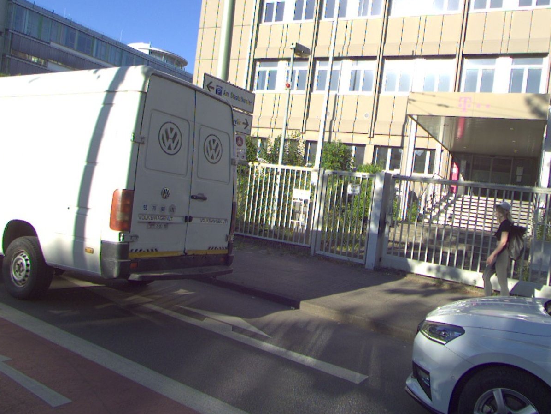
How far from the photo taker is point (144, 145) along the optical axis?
4.70 meters

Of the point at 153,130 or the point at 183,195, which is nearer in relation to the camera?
the point at 153,130

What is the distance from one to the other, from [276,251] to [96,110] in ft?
20.8

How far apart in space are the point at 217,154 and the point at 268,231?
577 centimetres

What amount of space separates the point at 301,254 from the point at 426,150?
714 inches

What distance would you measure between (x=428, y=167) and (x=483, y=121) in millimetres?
10332

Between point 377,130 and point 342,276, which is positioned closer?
point 342,276

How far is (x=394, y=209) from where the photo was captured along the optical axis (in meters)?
9.61

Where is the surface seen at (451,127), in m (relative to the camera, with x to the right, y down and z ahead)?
(7.06, -3.08, 17.77)

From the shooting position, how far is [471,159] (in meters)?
24.8

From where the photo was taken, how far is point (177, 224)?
202 inches

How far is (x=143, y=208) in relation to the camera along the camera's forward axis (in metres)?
4.71

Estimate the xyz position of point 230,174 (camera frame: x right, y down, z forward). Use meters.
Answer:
(-0.57, -0.40, 5.90)

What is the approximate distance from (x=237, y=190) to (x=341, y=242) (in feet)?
22.5

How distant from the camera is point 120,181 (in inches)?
180

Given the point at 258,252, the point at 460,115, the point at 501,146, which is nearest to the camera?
the point at 258,252

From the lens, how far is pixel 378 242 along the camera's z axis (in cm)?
947

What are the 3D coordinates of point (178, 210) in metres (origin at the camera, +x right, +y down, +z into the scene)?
(-1.07, 0.03, 5.16)

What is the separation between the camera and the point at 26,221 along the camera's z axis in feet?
17.2

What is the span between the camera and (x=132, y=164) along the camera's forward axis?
4611mm

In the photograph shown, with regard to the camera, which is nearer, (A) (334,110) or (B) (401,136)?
(B) (401,136)

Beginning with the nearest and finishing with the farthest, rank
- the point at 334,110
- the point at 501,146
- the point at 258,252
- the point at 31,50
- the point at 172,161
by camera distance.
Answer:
1. the point at 172,161
2. the point at 258,252
3. the point at 501,146
4. the point at 334,110
5. the point at 31,50

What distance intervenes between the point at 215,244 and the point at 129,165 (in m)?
1.57
